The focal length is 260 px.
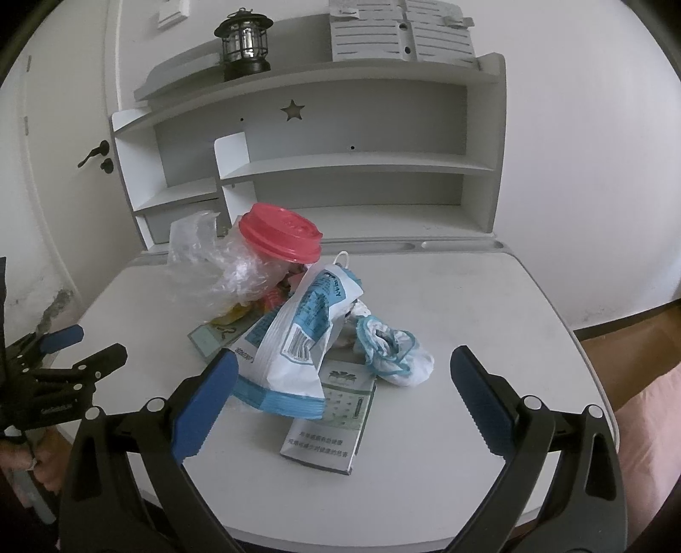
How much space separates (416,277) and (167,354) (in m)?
0.33

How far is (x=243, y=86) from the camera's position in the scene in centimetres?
33.5

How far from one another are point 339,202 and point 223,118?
1.085 feet

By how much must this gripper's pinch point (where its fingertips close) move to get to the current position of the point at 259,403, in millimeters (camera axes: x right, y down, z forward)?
(-53, 46, 20)

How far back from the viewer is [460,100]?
410 millimetres

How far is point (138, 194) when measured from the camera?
0.44m

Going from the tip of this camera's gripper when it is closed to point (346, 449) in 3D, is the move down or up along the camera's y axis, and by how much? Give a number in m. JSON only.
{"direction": "down", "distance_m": 0.090}

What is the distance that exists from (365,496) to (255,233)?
218 mm

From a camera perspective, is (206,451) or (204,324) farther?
(204,324)

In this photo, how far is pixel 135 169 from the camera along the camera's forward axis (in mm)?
421

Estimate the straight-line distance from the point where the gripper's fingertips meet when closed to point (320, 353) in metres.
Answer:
0.06

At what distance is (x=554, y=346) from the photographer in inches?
8.29

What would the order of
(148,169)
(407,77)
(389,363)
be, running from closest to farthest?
(389,363), (407,77), (148,169)

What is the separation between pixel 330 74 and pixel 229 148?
8.96 inches

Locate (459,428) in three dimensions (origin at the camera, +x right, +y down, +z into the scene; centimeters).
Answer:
(9.7, 12.2, 16.8)

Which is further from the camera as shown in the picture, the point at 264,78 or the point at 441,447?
the point at 264,78

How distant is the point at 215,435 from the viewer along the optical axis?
0.571ft

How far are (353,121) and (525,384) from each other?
1.697ft

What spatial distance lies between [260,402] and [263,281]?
0.331 ft

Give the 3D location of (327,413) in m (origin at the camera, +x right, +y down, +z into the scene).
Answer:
(-0.010, 0.111, 0.190)

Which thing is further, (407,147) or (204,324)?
(407,147)

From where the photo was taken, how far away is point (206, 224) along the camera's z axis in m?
0.18

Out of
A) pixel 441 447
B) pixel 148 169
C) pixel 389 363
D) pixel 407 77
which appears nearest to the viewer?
pixel 441 447

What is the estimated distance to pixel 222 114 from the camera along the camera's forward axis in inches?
17.80

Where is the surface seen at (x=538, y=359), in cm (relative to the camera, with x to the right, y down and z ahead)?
(20.6, 8.7, 20.4)

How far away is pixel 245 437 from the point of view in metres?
0.17

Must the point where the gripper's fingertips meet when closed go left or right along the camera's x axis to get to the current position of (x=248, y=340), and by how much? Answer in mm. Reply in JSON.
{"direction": "left", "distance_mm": 68}
